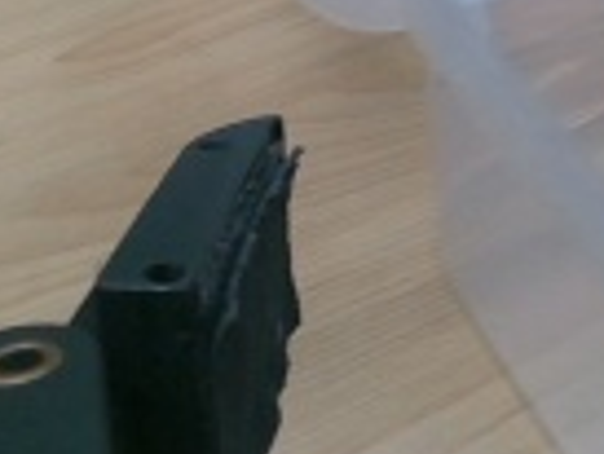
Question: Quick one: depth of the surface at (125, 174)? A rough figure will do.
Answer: ~28cm.

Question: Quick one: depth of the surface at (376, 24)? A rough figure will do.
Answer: ~27cm.

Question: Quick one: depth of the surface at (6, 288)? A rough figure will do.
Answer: ~27cm.

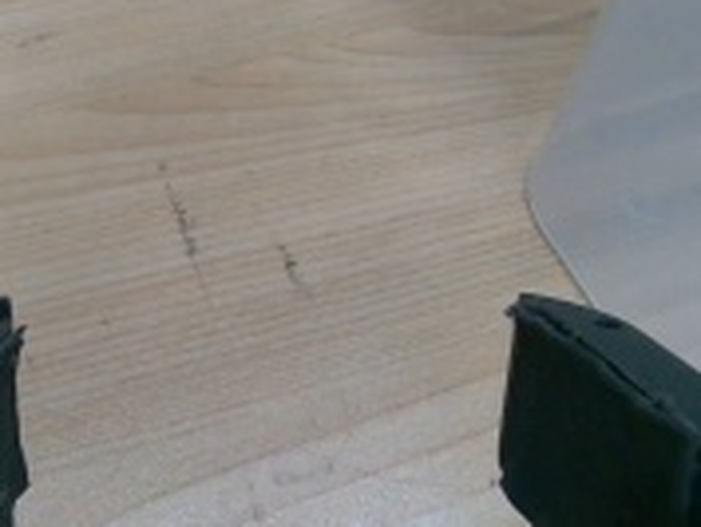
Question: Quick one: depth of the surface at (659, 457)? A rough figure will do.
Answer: ~8cm.

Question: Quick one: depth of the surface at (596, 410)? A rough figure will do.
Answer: ~9cm.

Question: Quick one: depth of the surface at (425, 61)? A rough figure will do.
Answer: ~25cm.

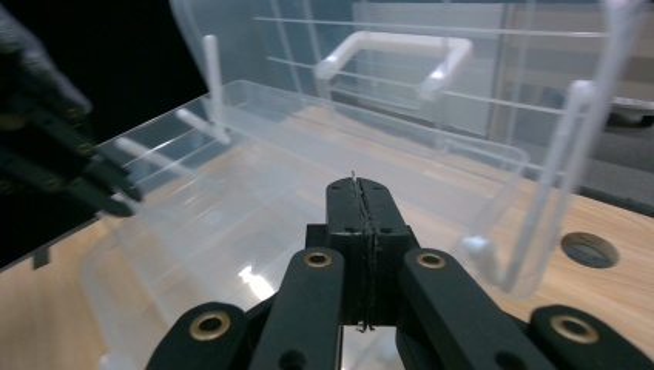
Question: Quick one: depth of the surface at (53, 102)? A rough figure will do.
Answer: ~21cm.

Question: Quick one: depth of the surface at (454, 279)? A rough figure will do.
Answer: ~7cm.

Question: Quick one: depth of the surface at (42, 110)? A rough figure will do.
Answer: ~20cm.

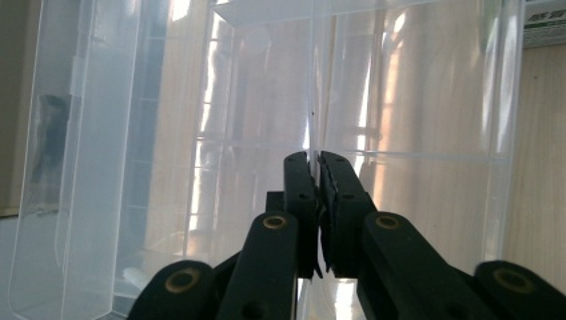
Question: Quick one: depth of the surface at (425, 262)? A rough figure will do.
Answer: ~6cm.

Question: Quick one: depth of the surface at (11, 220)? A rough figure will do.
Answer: ~100cm.

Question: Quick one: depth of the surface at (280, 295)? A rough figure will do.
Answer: ~5cm.

